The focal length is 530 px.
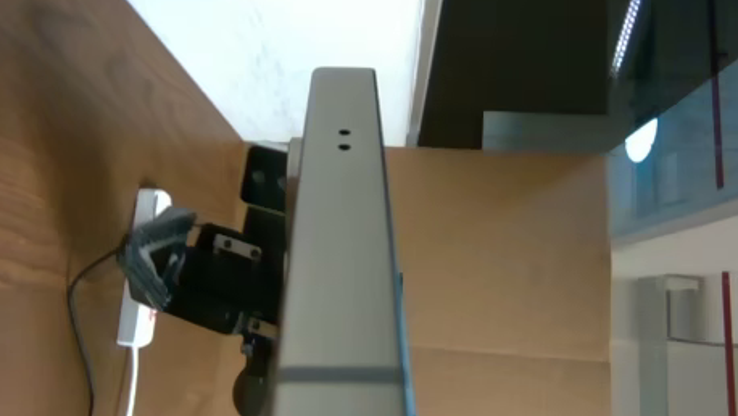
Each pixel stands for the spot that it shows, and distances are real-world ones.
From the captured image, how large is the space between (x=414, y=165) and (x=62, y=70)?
0.75m

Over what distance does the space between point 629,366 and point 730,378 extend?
0.55m

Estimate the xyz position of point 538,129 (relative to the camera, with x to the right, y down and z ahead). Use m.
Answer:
(0.344, -0.158, 1.082)

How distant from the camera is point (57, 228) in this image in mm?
520

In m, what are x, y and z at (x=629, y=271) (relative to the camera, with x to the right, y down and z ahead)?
(1.638, 0.404, 3.360)

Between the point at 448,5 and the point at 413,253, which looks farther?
the point at 413,253

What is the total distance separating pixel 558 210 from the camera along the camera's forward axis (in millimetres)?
1084

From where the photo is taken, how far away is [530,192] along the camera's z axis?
3.601 feet

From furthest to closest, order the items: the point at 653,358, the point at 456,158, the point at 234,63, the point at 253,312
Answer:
the point at 653,358, the point at 456,158, the point at 234,63, the point at 253,312

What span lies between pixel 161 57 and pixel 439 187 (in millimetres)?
610

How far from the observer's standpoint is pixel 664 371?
3.21 meters

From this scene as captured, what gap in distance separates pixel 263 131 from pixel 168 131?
0.36m

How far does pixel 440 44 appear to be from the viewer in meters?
0.77

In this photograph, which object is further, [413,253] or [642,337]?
[642,337]

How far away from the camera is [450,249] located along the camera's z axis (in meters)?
1.09

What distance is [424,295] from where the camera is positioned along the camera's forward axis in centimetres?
107.9

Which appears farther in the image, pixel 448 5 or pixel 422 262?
pixel 422 262

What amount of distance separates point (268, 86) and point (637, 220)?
2.45 m

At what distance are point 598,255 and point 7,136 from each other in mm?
1002

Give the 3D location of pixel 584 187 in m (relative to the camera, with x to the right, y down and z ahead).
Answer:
(0.437, -0.041, 1.087)

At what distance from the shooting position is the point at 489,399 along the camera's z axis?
1.03 meters

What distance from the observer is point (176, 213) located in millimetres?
345

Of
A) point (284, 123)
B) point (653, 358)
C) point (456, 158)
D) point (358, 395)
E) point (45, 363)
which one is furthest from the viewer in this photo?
point (653, 358)
